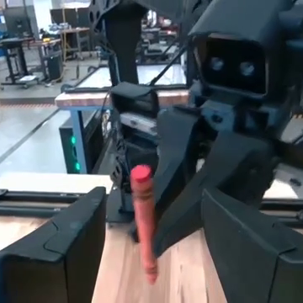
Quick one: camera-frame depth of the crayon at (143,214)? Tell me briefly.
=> Maybe 127 mm.
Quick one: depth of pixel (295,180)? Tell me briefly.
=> Maybe 159 mm.
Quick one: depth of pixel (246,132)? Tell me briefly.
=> Maybe 174 mm.
